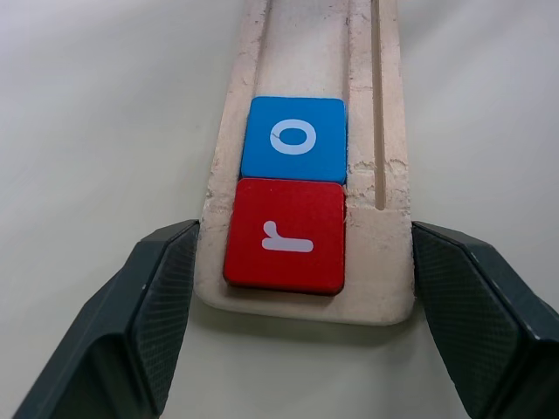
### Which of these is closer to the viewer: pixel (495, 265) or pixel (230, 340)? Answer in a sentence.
The closer one is pixel (495, 265).

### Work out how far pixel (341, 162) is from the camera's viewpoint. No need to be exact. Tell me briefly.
10 centimeters or so.

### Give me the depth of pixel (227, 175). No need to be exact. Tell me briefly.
Somewhere near 11 centimeters.

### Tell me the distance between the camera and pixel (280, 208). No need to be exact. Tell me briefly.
Estimated at 10 centimeters.

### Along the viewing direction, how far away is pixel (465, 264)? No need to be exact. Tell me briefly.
Around 7 centimeters.

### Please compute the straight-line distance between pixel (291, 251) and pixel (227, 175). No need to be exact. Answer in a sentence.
I'd say 4 centimeters.

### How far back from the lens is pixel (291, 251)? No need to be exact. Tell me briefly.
9 centimeters or so.

